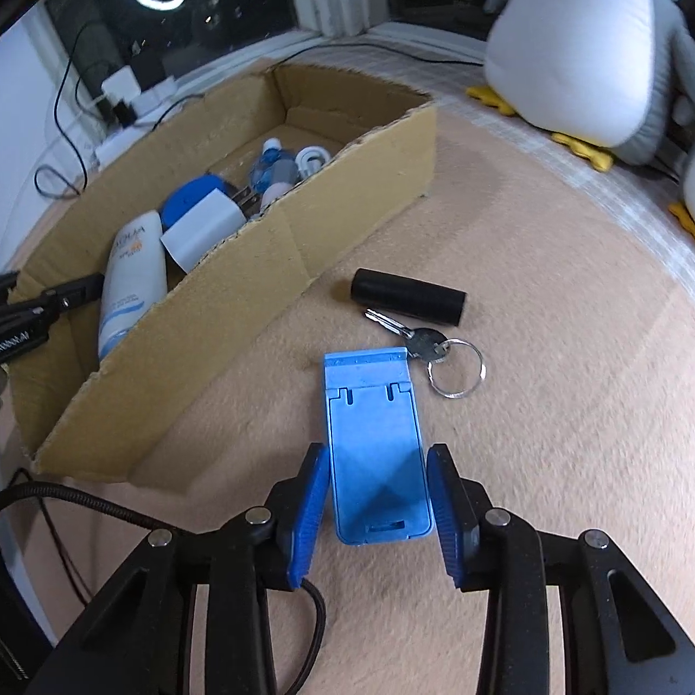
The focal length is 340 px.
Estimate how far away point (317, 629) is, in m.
0.109
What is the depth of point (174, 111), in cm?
28.1
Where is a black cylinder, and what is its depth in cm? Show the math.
Pixel: (374, 289)
Edges: (351, 284), (462, 309)
Apparent size = √((462 - 351)² + (309 - 284)²) = 114 px
True size ≈ 5.0 cm
Distance from the camera = focal length · true size / apparent size = 340 · 5.0 / 114 = 14.9 cm
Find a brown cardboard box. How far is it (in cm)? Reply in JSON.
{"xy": [90, 421], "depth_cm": 9.3}
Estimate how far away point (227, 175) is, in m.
0.199
